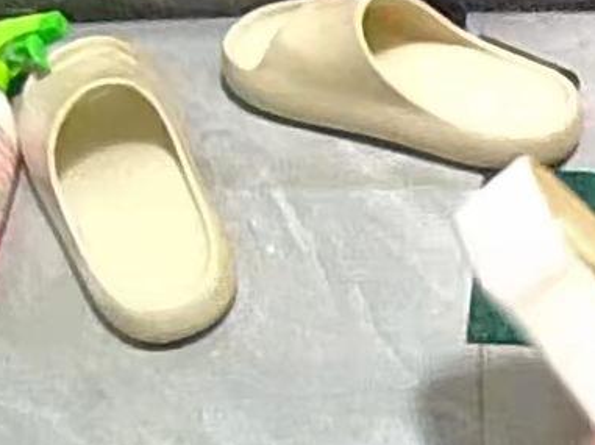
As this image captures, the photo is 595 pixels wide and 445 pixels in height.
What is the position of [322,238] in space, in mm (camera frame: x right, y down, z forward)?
(17, 11, 727)

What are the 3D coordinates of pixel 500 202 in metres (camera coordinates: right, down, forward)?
(0.095, -0.010, 0.493)

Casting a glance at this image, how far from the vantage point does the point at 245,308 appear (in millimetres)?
691

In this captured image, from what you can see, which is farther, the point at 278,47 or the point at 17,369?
the point at 278,47

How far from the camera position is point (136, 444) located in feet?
2.090

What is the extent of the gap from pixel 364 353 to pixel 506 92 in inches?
8.67

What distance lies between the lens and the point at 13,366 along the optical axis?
26.87 inches

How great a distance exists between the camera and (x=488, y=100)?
29.22 inches

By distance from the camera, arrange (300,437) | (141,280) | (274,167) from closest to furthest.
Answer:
(300,437), (141,280), (274,167)

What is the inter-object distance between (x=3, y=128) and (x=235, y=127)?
160 mm

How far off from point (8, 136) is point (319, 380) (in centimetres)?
27.5

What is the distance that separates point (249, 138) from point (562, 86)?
0.231 metres

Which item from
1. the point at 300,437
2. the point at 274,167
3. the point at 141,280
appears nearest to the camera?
the point at 300,437

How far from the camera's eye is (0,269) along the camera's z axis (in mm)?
721

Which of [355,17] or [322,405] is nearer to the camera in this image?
[322,405]

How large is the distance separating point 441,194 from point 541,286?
0.921 ft

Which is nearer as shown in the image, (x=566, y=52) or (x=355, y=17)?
(x=355, y=17)

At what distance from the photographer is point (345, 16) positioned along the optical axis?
2.420 ft

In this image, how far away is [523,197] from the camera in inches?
19.27

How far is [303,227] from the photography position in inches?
28.89

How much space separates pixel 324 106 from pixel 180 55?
5.56 inches

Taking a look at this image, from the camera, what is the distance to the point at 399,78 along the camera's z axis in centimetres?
75.1

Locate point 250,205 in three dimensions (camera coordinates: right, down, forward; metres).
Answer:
(-0.032, -0.012, 0.749)
